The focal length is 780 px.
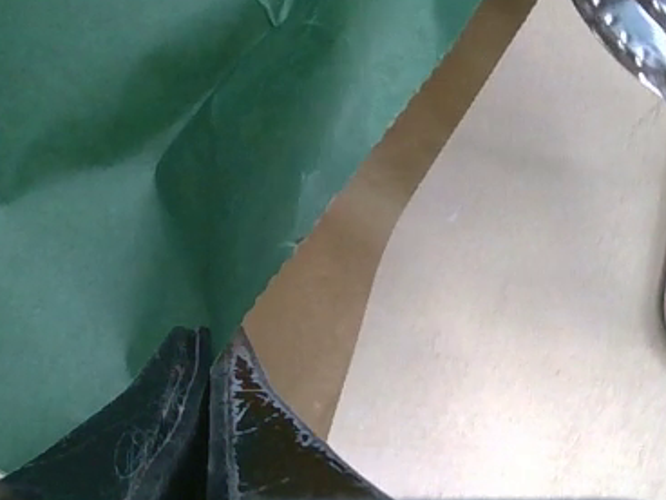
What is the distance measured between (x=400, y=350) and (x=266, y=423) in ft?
0.860

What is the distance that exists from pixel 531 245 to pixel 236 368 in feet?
0.913

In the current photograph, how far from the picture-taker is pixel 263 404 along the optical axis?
0.102 meters

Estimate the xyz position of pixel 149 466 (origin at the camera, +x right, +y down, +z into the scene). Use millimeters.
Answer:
(-19, 22, 80)

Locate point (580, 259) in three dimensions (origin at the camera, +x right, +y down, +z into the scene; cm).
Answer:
(11.5, 0.4, 38.1)

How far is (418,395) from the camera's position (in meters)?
0.357

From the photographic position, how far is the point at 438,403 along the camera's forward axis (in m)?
0.360

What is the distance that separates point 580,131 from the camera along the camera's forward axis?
14.98 inches

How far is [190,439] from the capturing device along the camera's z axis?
9.1cm

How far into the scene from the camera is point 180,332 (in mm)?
135

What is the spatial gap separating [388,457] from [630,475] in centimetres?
12.3

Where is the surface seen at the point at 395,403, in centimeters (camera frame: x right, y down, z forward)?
(2.6, 6.7, 35.3)

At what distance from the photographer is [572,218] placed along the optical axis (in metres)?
0.379

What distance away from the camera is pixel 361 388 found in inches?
13.73

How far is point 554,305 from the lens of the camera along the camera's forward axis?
0.377 meters
